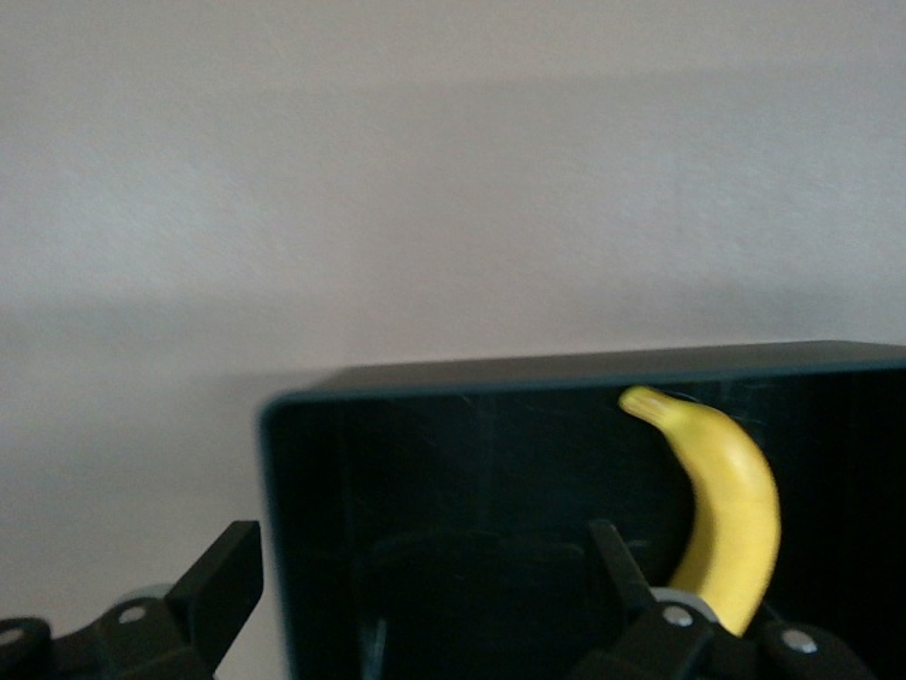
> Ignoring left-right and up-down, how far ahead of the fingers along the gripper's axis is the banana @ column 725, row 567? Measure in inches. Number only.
4.6
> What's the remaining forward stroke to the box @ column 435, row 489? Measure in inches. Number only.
6.2
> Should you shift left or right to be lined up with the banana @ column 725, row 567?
right
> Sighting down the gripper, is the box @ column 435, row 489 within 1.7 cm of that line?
No
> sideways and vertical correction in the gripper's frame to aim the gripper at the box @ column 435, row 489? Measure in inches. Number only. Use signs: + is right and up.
[-0.1, -1.4]
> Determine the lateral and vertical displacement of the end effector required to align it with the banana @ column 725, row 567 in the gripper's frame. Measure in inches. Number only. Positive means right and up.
[5.9, -2.5]
